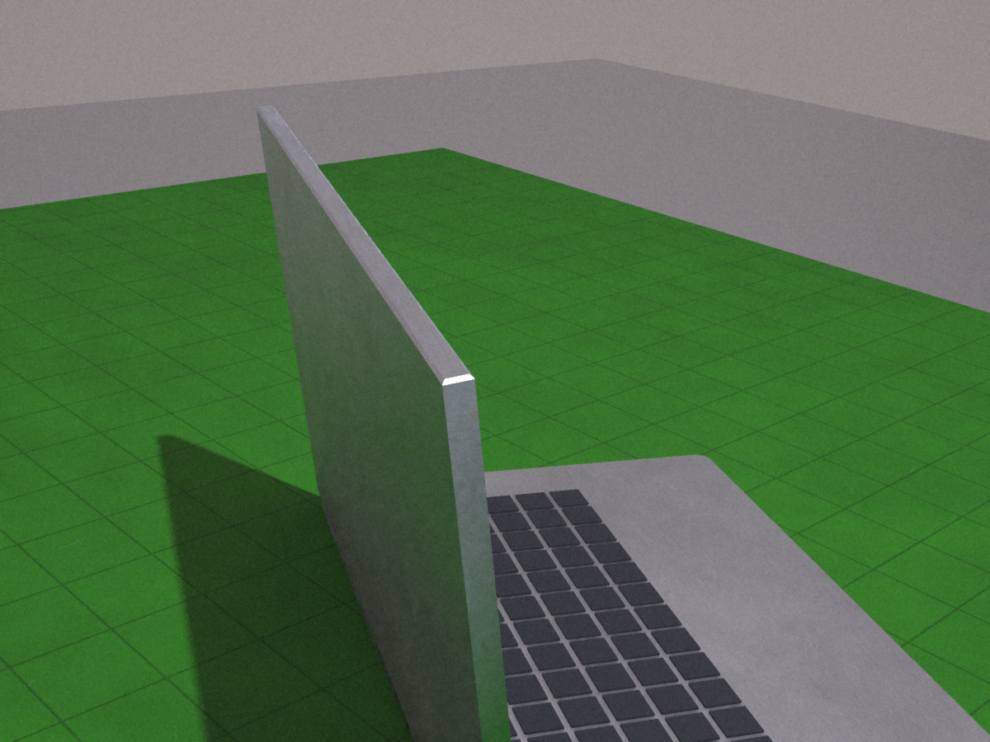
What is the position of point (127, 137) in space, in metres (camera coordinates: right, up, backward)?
(-1.196, 0.761, -4.233)

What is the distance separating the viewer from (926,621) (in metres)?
0.612

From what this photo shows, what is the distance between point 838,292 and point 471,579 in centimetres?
80.9

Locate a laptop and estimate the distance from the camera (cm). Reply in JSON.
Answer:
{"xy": [577, 549], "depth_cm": 62.8}

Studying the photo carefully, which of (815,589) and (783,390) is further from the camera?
(783,390)

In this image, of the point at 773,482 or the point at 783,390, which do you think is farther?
the point at 783,390

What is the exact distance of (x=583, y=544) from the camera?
24.98 inches

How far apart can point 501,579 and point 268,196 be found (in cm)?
73.0

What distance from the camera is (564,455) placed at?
754mm

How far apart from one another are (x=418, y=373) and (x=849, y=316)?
2.454ft

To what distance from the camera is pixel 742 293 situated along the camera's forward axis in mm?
1056

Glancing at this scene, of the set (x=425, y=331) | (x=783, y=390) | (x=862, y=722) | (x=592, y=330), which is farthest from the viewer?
(x=592, y=330)

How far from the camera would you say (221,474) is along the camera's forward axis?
70.5 centimetres

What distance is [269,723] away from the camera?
1.678ft

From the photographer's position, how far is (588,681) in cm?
53.0

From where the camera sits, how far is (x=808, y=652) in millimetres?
560

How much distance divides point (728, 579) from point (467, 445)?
0.329m

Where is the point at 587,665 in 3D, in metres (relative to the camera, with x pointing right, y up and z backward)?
(0.039, -0.123, -0.540)
